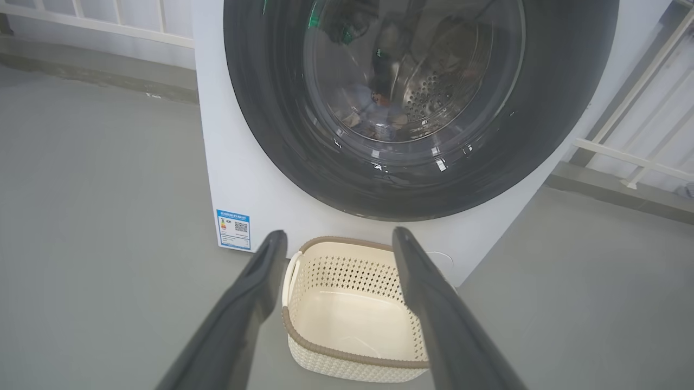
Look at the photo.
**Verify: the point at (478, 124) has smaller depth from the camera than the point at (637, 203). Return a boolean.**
True

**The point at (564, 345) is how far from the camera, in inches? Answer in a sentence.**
That's 22.8 inches.

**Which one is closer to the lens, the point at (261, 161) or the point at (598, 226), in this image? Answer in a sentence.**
That's the point at (261, 161).

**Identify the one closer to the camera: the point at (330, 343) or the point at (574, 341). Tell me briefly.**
Should be the point at (330, 343).

